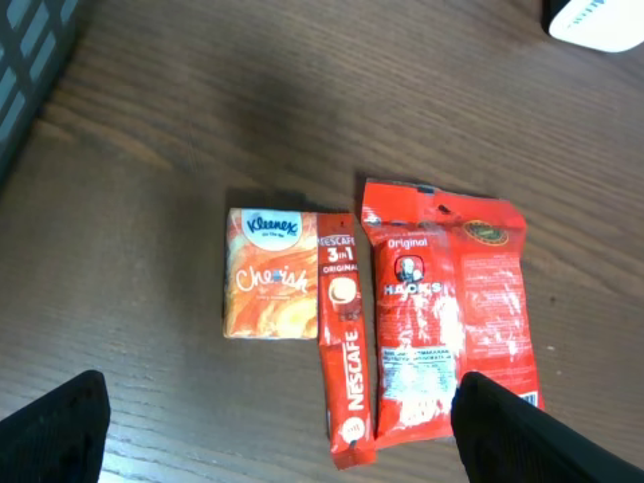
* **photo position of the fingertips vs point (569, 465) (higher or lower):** higher
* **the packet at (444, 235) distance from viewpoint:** 27.1 cm
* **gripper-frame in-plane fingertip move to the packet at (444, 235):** 10.5 cm right / 4.3 cm down
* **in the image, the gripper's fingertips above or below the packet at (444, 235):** below
